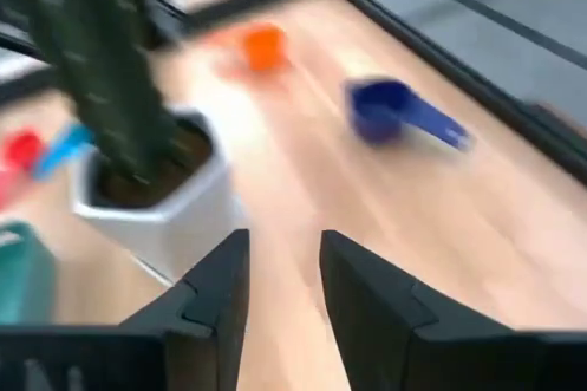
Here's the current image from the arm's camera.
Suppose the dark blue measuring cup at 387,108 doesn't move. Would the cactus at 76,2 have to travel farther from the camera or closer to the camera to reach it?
farther
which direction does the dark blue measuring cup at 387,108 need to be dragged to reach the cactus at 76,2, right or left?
left
